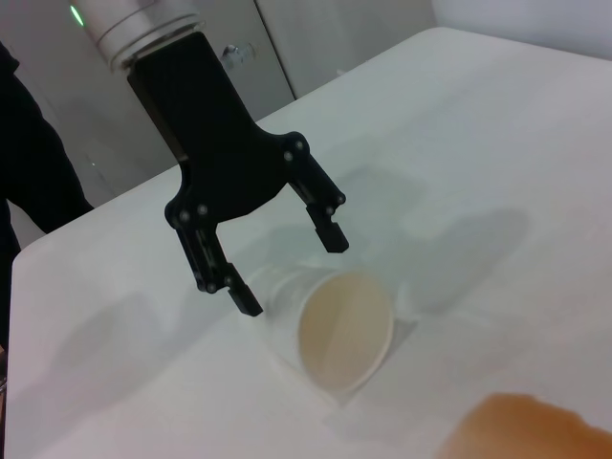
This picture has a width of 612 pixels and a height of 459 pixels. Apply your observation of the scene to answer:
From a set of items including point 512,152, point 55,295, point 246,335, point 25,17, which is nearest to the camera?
point 246,335

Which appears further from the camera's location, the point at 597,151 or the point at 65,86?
the point at 65,86

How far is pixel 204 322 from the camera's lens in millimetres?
447

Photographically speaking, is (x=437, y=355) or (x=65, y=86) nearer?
(x=437, y=355)

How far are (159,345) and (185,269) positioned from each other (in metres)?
0.089

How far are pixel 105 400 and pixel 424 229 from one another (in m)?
0.264

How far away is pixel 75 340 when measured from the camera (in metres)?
0.487

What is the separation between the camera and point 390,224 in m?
0.466

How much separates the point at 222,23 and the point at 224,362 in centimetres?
111.7

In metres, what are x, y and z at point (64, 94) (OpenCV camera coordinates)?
(-0.587, -0.325, 1.385)

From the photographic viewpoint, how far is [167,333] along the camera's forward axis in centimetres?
45.2

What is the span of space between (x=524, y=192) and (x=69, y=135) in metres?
1.255

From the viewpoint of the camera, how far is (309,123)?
669mm

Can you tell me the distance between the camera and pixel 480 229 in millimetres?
423

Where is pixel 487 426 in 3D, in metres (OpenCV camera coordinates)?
(0.090, 0.101, 0.302)

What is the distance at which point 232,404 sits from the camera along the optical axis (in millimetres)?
372

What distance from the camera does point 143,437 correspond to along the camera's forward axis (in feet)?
1.236
